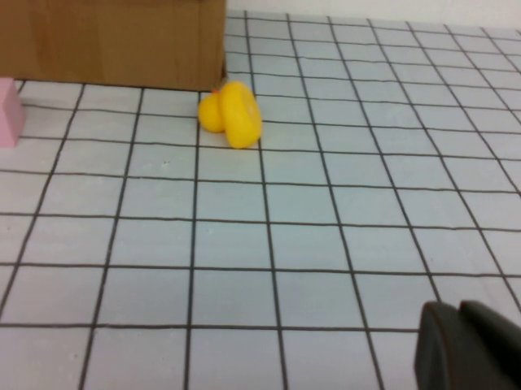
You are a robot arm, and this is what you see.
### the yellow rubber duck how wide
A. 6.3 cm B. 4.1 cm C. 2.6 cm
B. 4.1 cm

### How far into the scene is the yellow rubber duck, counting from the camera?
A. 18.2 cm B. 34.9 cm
B. 34.9 cm

